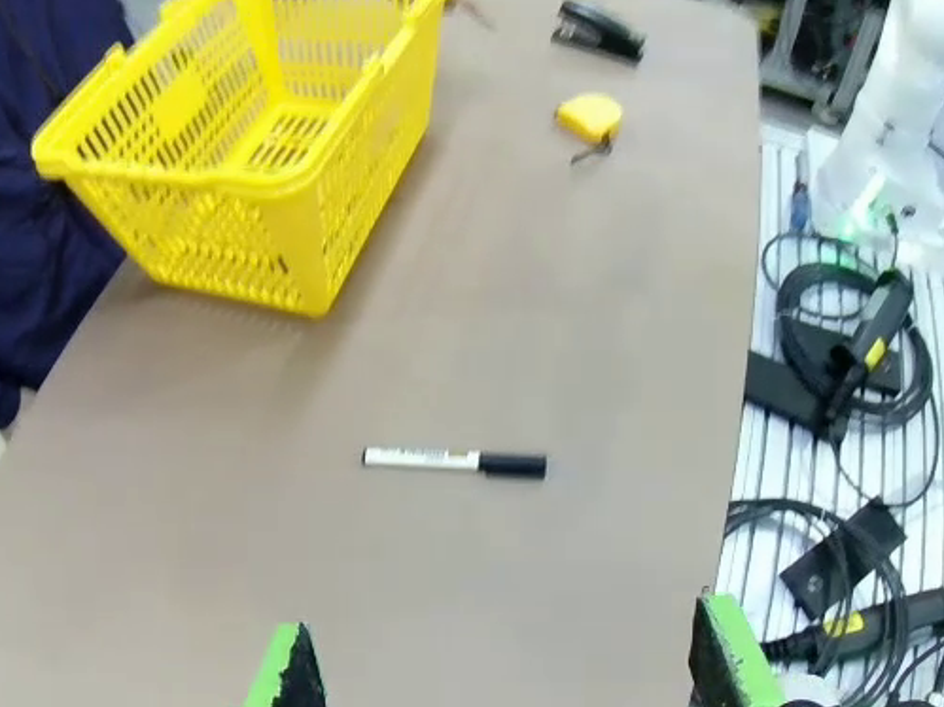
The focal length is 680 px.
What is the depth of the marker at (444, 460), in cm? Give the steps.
Real span ≈ 13.6 cm
Endpoints: (363, 456), (545, 466)
Span in pixels = √((545 - 363)² + (466 - 456)²) = 182 px
Distance = focal length · real span / span in pixels = 680 · 13.6 / 182 = 50.8 cm
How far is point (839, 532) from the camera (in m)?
0.59
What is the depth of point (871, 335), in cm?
67.4
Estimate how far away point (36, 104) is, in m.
0.55
